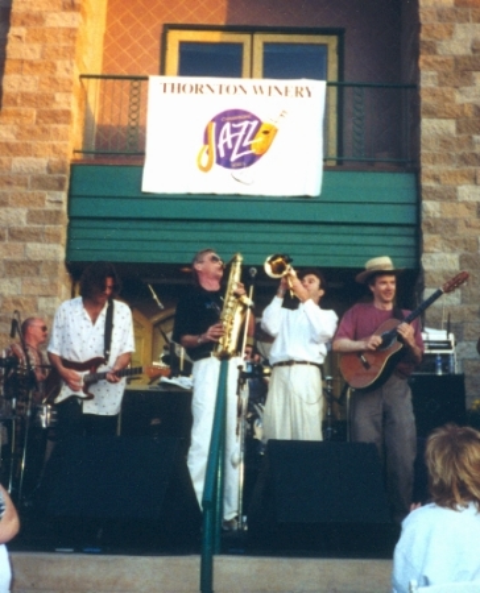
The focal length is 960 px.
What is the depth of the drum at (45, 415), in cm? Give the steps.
Edge pixels: (45, 403), (45, 429)
True size across the view ≈ 18.8 cm
Apparent size = 429 − 403 = 26 px
Distance from the camera = focal length × true size / apparent size = 960 × 18.8 / 26 = 694.2 cm
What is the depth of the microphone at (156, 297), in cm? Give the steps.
Edge pixels: (147, 283), (162, 310)
True size across the view ≈ 35.1 cm
Apparent size = √((162 − 147)² + (310 − 283)²) = 31 px
Distance from the camera = focal length × true size / apparent size = 960 × 35.1 / 31 = 1087.0 cm
